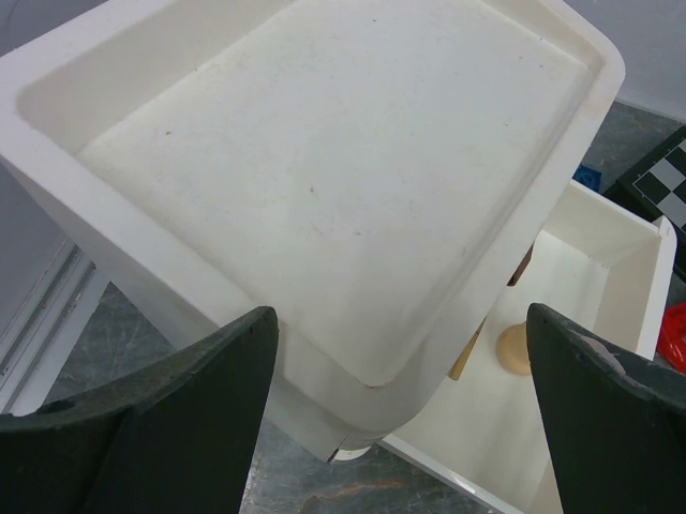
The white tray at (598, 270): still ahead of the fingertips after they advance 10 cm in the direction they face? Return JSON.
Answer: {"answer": true}
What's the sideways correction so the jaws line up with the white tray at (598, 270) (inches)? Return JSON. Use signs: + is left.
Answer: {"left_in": -6.9}
